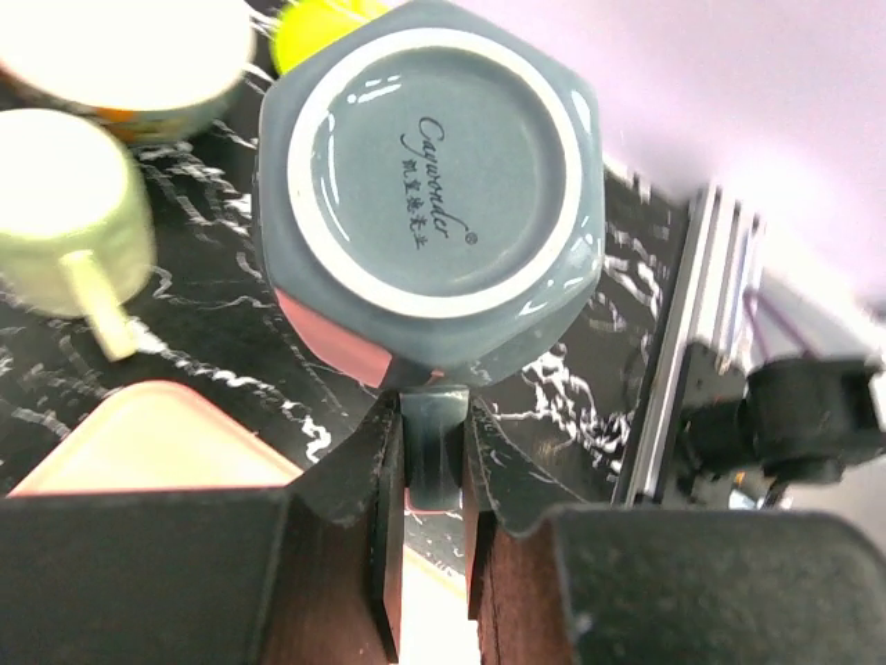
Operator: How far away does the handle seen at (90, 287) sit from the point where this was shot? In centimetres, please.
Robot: Approx. 28 cm
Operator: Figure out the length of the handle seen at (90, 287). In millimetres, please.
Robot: Approx. 65 mm
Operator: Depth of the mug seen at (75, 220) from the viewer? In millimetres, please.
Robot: Approx. 263 mm
